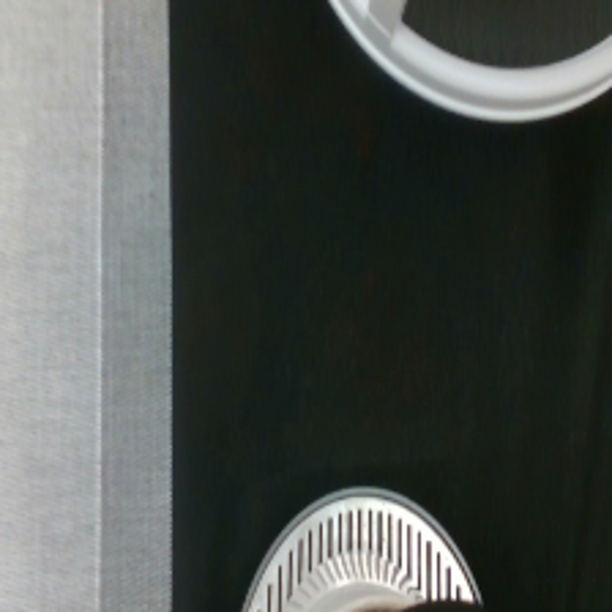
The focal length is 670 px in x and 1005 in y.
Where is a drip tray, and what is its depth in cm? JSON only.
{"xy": [356, 550], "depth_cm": 38.3}
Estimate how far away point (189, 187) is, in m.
0.422
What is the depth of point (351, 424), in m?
0.415
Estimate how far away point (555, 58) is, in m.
0.432
